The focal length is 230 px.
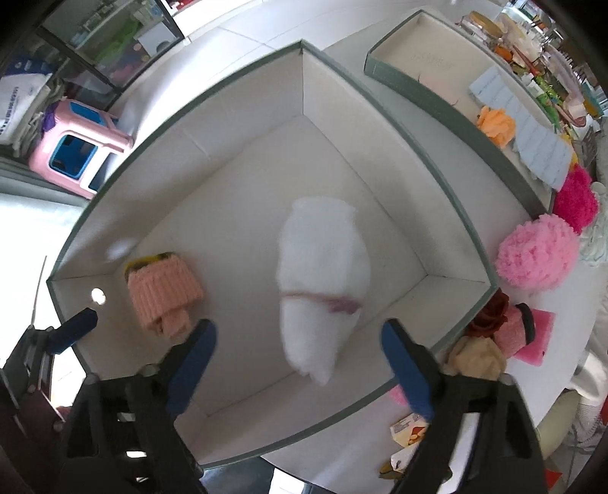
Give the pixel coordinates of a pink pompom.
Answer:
[536,254]

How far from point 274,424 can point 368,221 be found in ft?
0.59

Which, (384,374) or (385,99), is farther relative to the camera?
(385,99)

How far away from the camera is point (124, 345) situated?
0.568ft

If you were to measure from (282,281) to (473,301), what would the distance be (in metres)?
0.15

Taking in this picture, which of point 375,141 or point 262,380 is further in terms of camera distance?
point 262,380

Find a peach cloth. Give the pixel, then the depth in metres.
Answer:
(475, 361), 0.165 metres

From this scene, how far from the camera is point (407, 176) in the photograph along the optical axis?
0.443 ft

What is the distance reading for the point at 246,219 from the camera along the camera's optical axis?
206 millimetres

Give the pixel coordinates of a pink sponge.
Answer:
(540, 334)

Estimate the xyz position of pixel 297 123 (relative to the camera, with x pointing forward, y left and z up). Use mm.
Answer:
(202, 0, 134)

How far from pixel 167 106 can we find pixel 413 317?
1.19 m

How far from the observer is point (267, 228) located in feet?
0.67

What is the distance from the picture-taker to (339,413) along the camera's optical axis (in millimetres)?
111

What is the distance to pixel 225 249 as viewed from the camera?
0.21m

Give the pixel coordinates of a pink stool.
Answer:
(76,140)

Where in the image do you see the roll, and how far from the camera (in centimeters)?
(163, 288), 16.6 centimeters

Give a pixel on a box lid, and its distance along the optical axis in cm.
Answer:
(418, 76), 18.9 cm

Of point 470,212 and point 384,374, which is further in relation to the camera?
point 470,212

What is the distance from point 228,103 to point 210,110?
16 mm

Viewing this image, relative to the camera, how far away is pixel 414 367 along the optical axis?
0.242ft

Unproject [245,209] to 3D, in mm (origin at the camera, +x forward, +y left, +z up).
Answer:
(206, 47, 46)

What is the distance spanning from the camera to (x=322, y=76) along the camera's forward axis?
4.82 inches
